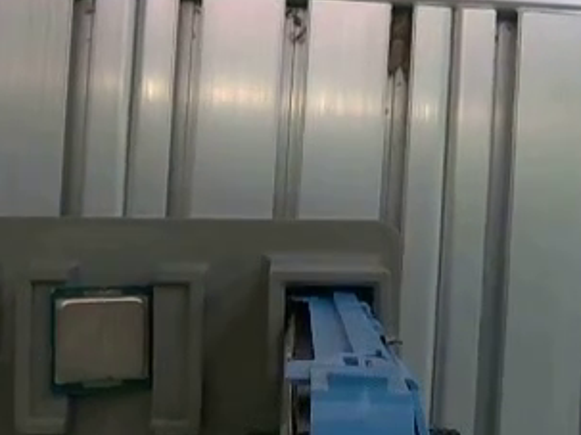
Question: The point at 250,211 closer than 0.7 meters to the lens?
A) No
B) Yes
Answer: B) Yes

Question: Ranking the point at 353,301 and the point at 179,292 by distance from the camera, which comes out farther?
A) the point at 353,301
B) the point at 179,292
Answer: B) the point at 179,292

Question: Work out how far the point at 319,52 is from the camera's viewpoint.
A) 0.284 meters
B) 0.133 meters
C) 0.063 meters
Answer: A) 0.284 meters

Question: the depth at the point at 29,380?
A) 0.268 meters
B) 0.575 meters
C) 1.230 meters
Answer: A) 0.268 meters

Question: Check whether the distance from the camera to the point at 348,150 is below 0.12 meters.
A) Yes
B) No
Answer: B) No

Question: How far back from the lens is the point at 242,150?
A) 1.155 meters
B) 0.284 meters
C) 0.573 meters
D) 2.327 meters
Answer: B) 0.284 meters

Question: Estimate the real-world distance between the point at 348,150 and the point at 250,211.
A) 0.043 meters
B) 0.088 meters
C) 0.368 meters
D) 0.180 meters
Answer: A) 0.043 meters

